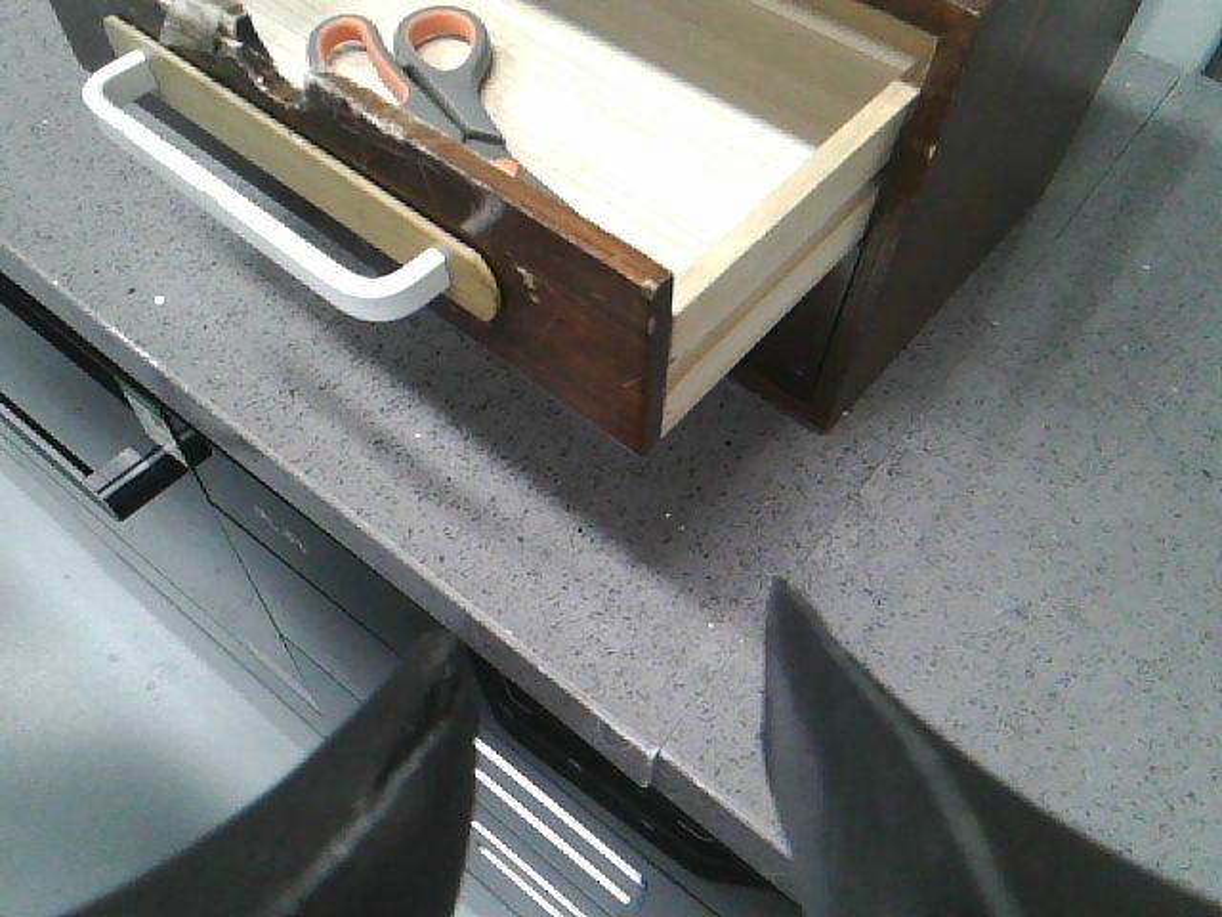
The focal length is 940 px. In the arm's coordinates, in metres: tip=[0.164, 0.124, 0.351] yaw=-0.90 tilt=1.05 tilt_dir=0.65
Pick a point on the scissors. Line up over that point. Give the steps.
Scissors: pixel (443, 96)
Where the gripper would land: below the image
Gap right in the image ~ -0.063 m
Gap up in the image ~ 0.292 m
Image right, in the arm's axes = (cos(yaw), sin(yaw)) = (cos(-0.90), sin(-0.90)) = (0.622, -0.783)
Image up, in the arm's axes = (-sin(yaw), cos(yaw)) = (0.783, 0.622)
Move = gap right * image right + gap up * image up = -0.063 * (0.622, -0.783) + 0.292 * (0.783, 0.622) = (0.189, 0.231) m
Goal = tip + move = (0.164, 0.124) + (0.189, 0.231) = (0.353, 0.355) m
Distance to move = sqrt(0.189**2 + 0.231**2) = 0.298 m
Already lined up (within 0.02 m)? 0.298 >= 0.02, so no
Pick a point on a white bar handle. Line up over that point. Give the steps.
White bar handle: pixel (388, 297)
Where the gripper would land: below the image
Gap right in the image ~ -0.065 m
Gap up in the image ~ 0.164 m
Image right, in the arm's axes = (cos(yaw), sin(yaw)) = (cos(-0.90), sin(-0.90)) = (0.622, -0.783)
Image up, in the arm's axes = (-sin(yaw), cos(yaw)) = (0.783, 0.622)
Move = gap right * image right + gap up * image up = -0.065 * (0.622, -0.783) + 0.164 * (0.783, 0.622) = (0.088, 0.153) m
Goal = tip + move = (0.164, 0.124) + (0.088, 0.153) = (0.252, 0.277) m
Distance to move = sqrt(0.088**2 + 0.153**2) = 0.177 m
Already lined up (within 0.02 m)? 0.177 >= 0.02, so no
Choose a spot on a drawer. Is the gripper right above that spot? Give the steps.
Drawer: pixel (711, 144)
Where the gripper would land: below the image
Gap right in the image ~ 0.043 m
Gap up in the image ~ 0.278 m
Image right, in the arm's axes = (cos(yaw), sin(yaw)) = (cos(-0.90), sin(-0.90)) = (0.622, -0.783)
Image up, in the arm's axes = (-sin(yaw), cos(yaw)) = (0.783, 0.622)
Move = gap right * image right + gap up * image up = 0.043 * (0.622, -0.783) + 0.278 * (0.783, 0.622) = (0.244, 0.139) m
Goal = tip + move = (0.164, 0.124) + (0.244, 0.139) = (0.408, 0.263) m
Distance to move = sqrt(0.244**2 + 0.139**2) = 0.281 m
Lined up (within 0.02 m)? 0.281 >= 0.02, so no
